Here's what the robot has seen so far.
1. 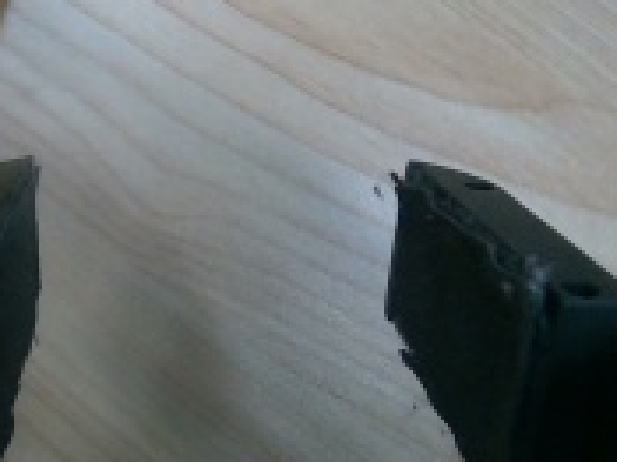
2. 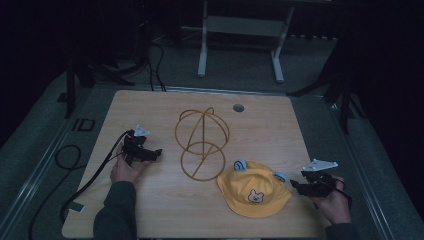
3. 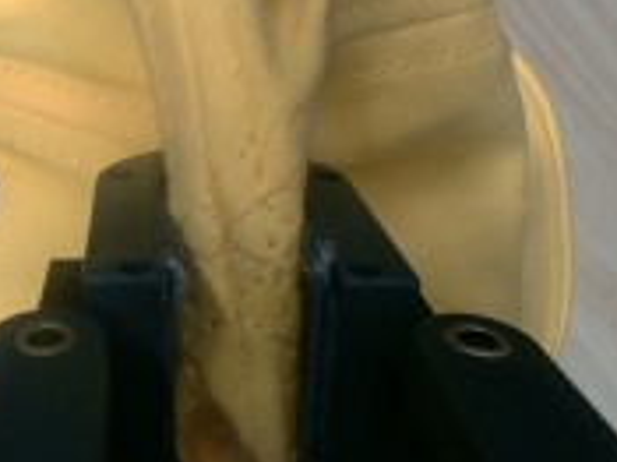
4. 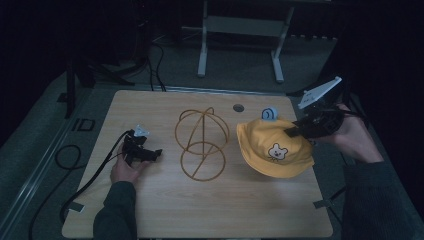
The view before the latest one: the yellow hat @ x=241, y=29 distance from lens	9 centimetres
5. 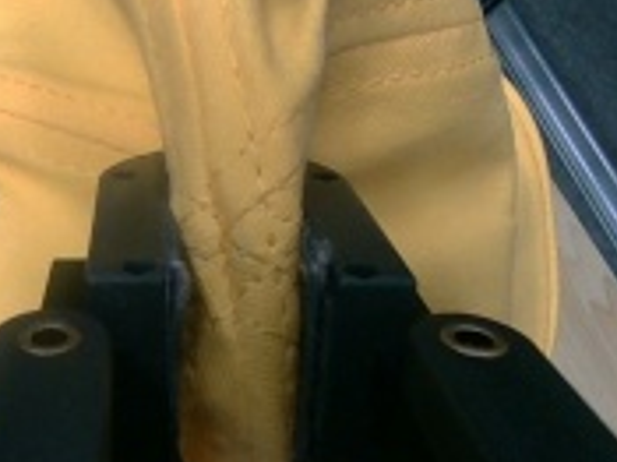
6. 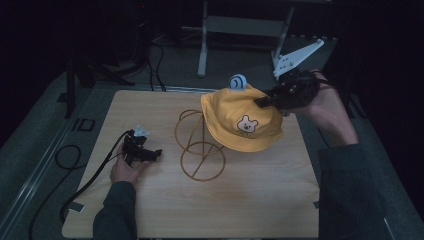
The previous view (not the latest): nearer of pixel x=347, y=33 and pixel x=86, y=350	pixel x=86, y=350
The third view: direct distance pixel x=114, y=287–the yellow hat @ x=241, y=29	3 centimetres
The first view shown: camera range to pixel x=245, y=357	14 centimetres
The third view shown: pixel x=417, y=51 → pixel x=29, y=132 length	7 centimetres
